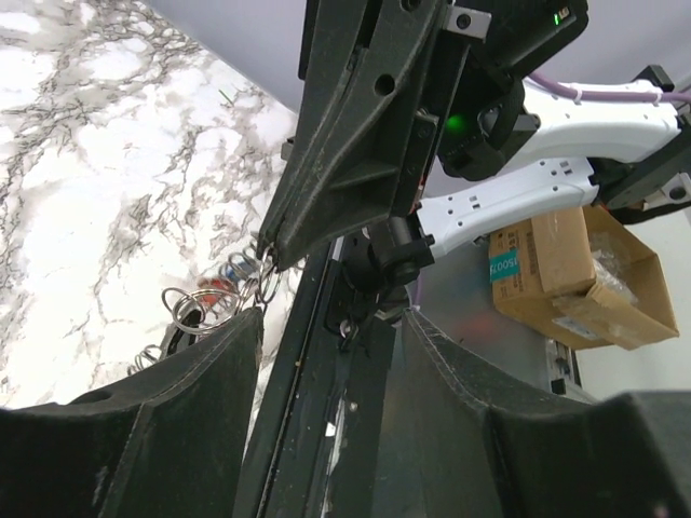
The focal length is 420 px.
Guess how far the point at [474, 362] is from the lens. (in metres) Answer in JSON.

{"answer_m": 0.094}

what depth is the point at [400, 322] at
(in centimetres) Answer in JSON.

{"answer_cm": 63.0}

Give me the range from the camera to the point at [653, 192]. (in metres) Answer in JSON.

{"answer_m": 0.448}

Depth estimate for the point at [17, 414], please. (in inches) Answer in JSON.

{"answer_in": 1.6}

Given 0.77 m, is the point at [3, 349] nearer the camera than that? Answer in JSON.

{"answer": true}

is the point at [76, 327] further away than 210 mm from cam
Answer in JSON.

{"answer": true}

